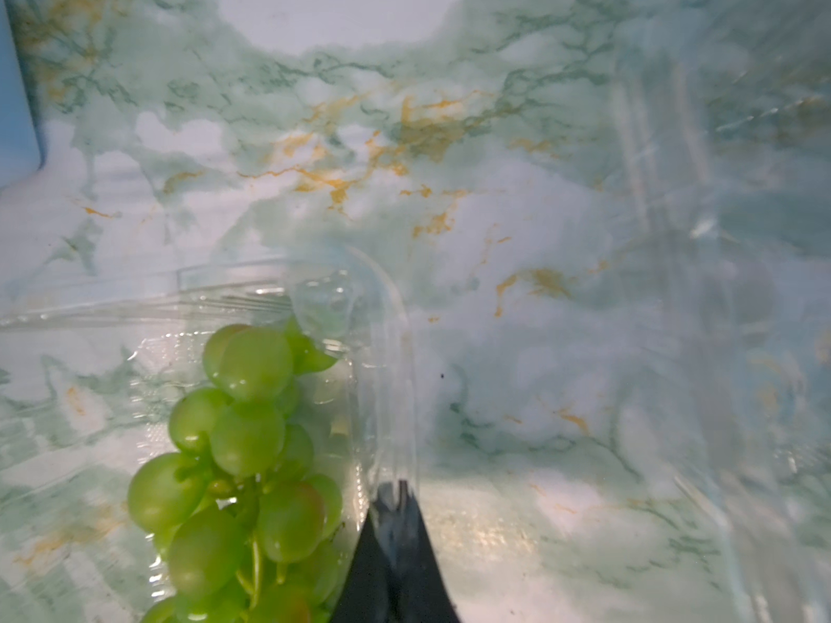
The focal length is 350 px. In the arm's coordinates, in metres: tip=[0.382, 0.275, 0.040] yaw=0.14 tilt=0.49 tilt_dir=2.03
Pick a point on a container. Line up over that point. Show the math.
Container: at (25, 395)
Where the gripper would land: (395, 460)
Gap right in the image ≈ -0.158 m
Gap up in the image ≈ 0.013 m
Image right, in the arm's axes = (cos(yaw), sin(yaw)) = (cos(0.14), sin(0.14)) = (0.990, 0.140)
Image up, in the arm's axes = (-sin(yaw), cos(yaw)) = (-0.140, 0.990)
Move = gap right × image right + gap up × image up = -0.158 × (0.990, 0.140) + 0.013 × (-0.140, 0.990) = (-0.158, -0.009) m
Target = tip + move = (0.382, 0.275) + (-0.158, -0.009) = (0.224, 0.266) m
Distance to move = √((-0.158)² + (-0.009)²) = 0.158 m
Lined up to begin with (within 0.02 m)? 0.158 ≥ 0.02, so no
